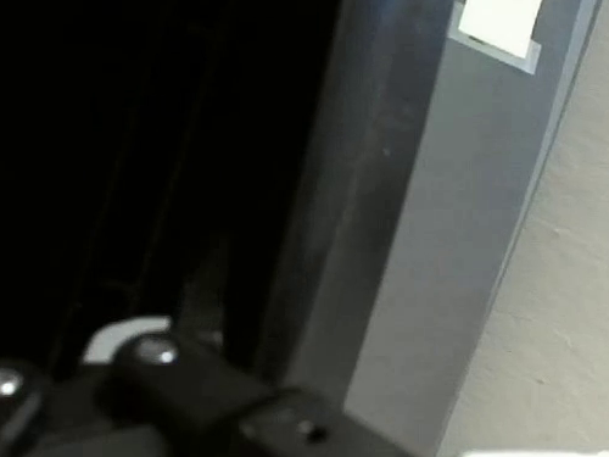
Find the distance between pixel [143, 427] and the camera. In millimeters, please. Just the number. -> 112
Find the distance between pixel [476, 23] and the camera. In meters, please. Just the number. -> 0.475
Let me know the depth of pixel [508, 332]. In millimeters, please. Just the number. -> 664
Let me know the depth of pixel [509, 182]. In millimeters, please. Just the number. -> 544
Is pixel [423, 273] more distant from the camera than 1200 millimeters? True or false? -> false
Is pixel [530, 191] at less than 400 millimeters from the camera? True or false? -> false
